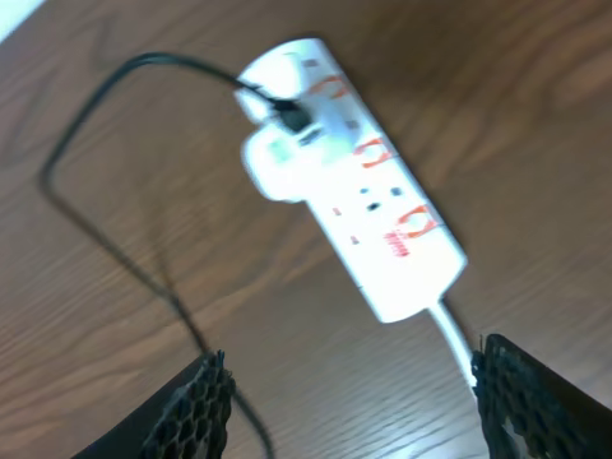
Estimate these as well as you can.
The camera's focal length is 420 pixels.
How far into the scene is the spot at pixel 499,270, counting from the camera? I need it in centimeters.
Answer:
26.1 centimeters
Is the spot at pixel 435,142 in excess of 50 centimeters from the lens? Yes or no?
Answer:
No
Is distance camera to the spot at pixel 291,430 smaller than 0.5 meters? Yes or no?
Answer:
Yes
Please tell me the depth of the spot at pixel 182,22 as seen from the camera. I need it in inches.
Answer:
13.9 inches
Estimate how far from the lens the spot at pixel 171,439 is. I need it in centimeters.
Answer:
6.6 centimeters
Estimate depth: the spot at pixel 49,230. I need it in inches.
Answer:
15.5 inches
